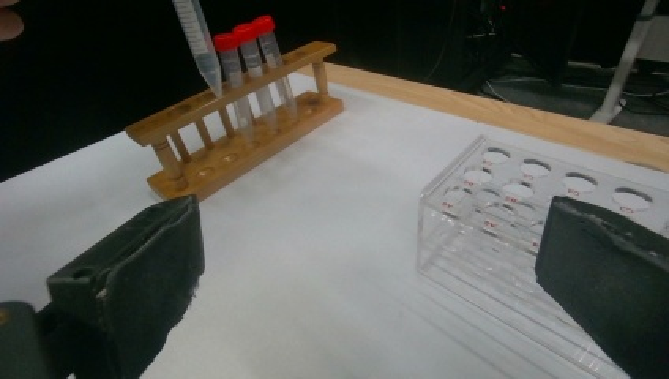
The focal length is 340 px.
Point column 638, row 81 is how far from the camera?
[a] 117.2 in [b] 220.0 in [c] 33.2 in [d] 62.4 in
[d] 62.4 in
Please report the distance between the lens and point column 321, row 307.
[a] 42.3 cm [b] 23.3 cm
[b] 23.3 cm
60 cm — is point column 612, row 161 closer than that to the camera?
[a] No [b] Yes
[b] Yes
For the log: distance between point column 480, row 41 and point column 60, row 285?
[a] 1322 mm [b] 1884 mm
[b] 1884 mm
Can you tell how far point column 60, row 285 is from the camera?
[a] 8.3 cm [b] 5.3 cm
[b] 5.3 cm
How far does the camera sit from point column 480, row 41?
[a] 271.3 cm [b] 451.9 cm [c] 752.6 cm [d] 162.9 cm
[d] 162.9 cm
